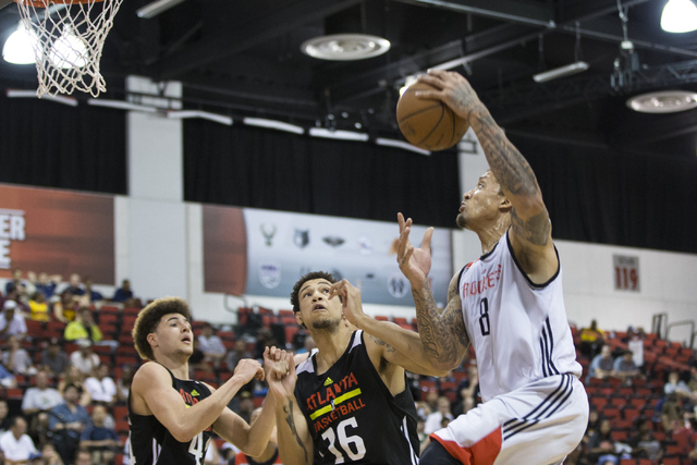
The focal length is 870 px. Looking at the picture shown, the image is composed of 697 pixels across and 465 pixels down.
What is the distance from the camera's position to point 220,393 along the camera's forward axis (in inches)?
167

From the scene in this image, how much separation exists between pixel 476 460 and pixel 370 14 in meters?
15.0

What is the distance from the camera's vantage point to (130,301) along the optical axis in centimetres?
1644

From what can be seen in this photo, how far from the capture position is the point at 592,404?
16875mm

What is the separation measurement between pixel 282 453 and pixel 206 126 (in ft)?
52.6

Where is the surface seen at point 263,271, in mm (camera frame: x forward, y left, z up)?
(19766, 1947, -893)

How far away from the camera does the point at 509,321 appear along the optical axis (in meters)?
3.44

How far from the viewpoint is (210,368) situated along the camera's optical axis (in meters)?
14.2

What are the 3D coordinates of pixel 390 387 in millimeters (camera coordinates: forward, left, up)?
(4406, -213, -785)

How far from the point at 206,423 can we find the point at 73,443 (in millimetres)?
6622

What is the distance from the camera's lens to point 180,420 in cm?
421

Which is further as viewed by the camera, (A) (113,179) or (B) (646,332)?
(B) (646,332)

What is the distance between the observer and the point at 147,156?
61.5ft

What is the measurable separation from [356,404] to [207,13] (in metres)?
14.0

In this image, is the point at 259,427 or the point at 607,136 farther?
the point at 607,136

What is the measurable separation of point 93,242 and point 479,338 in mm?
15228

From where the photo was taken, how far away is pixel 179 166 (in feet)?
62.8

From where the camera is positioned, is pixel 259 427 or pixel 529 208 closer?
pixel 529 208

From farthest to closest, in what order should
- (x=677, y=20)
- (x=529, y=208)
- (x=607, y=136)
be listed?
1. (x=607, y=136)
2. (x=677, y=20)
3. (x=529, y=208)

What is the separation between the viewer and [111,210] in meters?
18.1

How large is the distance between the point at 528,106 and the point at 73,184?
10.4 metres

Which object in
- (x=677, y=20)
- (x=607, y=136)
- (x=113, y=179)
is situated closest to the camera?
(x=677, y=20)

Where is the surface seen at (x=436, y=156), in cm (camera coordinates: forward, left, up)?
(2273, -230, 200)
